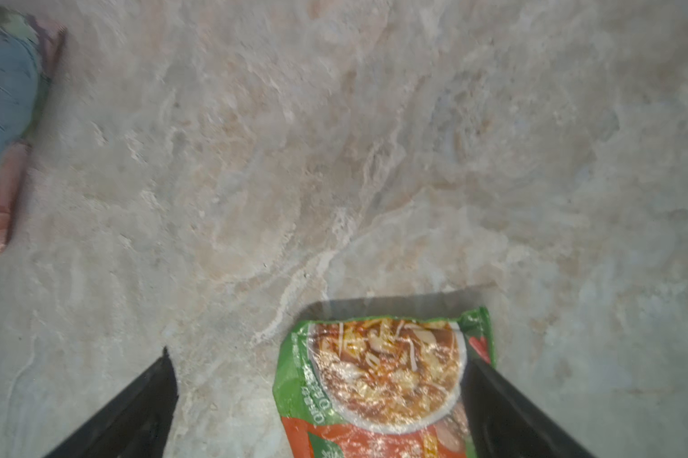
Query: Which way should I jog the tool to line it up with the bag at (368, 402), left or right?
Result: right
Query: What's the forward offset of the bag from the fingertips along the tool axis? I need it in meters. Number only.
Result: 0.061
